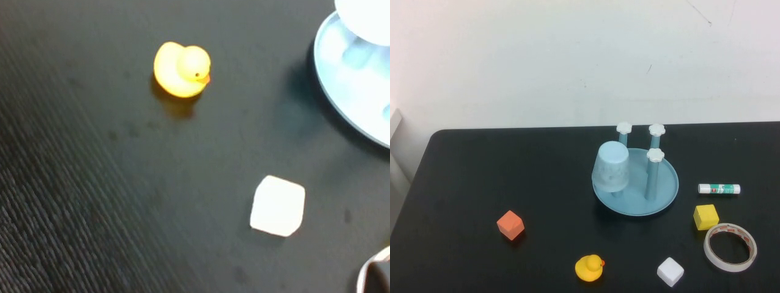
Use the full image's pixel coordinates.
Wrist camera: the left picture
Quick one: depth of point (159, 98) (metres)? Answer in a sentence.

It's 0.465 m away.

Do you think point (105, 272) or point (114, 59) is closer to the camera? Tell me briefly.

Point (105, 272).

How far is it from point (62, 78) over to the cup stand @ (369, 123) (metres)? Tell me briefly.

Just about 0.279 m.

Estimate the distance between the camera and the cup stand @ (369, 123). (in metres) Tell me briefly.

Somewhere near 0.506 m.

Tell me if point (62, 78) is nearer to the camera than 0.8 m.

yes

